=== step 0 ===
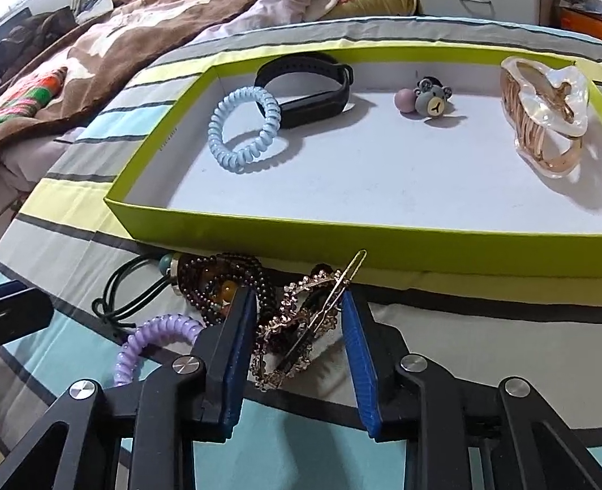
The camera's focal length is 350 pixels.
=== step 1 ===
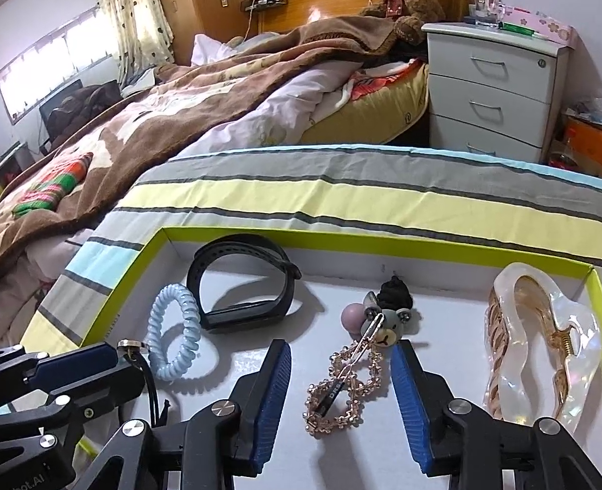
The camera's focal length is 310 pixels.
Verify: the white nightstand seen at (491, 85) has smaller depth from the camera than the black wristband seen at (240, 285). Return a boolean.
false
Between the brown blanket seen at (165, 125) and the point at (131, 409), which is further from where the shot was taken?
brown blanket seen at (165, 125)
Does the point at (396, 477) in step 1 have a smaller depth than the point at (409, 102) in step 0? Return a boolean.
true
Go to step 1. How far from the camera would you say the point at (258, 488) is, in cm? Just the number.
10.5
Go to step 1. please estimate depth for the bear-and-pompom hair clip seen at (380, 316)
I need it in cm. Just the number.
13.5
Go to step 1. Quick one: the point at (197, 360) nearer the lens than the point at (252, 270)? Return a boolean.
true
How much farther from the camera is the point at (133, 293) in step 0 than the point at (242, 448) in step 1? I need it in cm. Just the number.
10.6
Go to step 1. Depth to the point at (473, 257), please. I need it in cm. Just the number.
13.9
